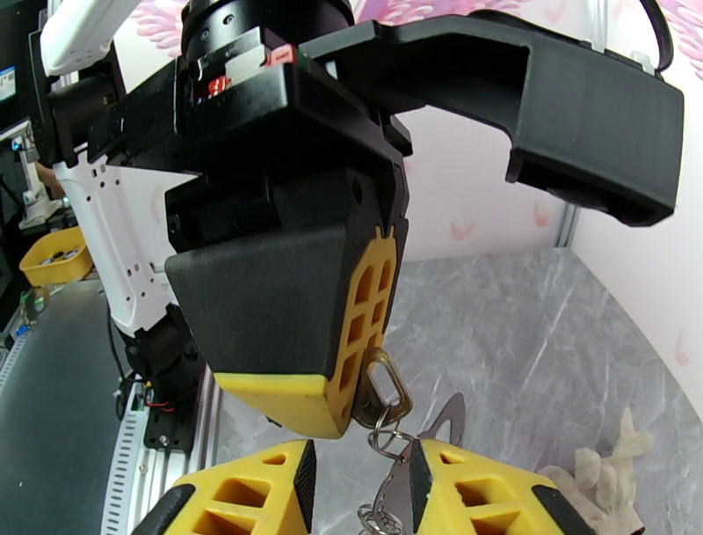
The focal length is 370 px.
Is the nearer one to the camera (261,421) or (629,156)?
(629,156)

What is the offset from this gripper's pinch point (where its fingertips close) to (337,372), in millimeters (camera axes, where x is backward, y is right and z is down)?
(2, -8, -24)

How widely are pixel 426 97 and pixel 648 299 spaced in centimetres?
68.0

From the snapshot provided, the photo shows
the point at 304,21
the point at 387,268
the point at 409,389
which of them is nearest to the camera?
the point at 304,21

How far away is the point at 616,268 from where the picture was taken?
613 mm

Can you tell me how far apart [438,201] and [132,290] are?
1.849 feet

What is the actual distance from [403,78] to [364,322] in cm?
6.5

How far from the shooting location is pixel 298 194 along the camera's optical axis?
0.08 metres

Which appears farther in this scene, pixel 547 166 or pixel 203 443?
pixel 203 443

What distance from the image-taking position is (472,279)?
0.66 m

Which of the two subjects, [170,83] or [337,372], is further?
[337,372]

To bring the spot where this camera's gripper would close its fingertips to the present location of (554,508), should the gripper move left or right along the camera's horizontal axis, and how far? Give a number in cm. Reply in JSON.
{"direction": "right", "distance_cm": 3.6}

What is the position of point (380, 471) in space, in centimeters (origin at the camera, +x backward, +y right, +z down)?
(-36.8, 2.1, 22.3)

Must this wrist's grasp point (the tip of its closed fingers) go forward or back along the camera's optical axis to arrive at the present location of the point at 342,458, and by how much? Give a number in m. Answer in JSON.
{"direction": "forward", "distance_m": 0.291}

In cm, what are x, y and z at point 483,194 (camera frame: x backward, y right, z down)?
(-71.0, 24.7, -15.0)

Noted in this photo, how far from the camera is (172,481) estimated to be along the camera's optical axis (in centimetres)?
33.2

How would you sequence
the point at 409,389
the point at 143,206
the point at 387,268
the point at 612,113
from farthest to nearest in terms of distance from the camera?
1. the point at 143,206
2. the point at 409,389
3. the point at 387,268
4. the point at 612,113

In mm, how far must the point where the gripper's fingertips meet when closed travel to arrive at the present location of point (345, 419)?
16

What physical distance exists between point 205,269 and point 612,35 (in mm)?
852

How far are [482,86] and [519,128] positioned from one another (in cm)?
1.9

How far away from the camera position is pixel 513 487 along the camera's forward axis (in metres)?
0.06

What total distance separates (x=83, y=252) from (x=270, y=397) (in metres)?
0.79

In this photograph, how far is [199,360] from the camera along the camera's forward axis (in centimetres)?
47.5

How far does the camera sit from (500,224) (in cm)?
75.4

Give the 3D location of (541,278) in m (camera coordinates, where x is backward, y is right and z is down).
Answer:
(-0.657, 0.350, 0.017)

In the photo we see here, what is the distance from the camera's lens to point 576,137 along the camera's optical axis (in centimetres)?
6.2

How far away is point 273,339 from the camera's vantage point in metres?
0.09
